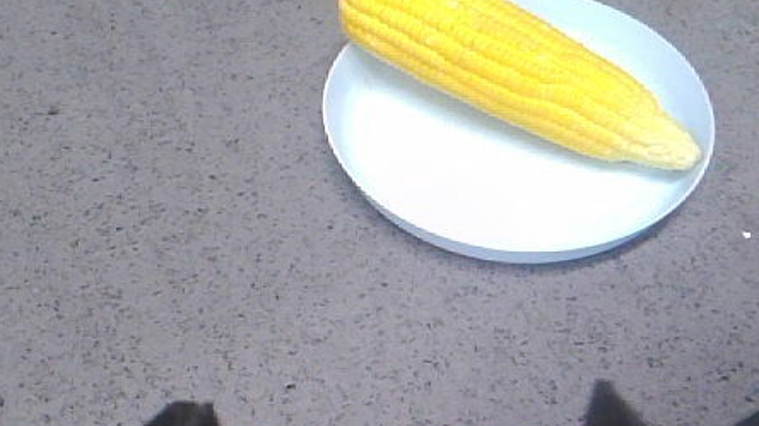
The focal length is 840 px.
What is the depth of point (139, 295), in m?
0.345
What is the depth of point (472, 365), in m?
0.325
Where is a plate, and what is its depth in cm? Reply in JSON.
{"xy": [469, 182], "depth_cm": 38.1}
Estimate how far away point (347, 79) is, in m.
0.406
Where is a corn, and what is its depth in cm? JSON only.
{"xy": [412, 11], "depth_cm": 38.0}
